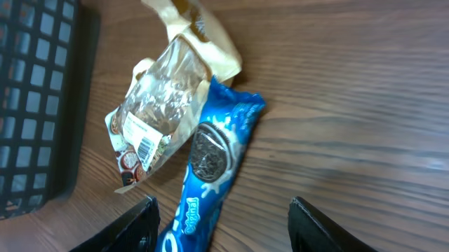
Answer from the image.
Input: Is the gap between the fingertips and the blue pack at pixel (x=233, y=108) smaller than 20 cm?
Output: Yes
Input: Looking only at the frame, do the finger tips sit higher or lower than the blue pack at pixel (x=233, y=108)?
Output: In the frame, the finger tips appear lower than the blue pack at pixel (x=233, y=108).
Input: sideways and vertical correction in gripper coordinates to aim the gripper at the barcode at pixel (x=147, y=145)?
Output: Shift 7.0 cm left and 3.5 cm down.
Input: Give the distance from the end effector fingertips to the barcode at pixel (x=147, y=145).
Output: About 13.7 cm straight-line.
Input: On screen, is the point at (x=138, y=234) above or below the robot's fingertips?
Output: The point at (x=138, y=234) appears below the robot's fingertips in the image.
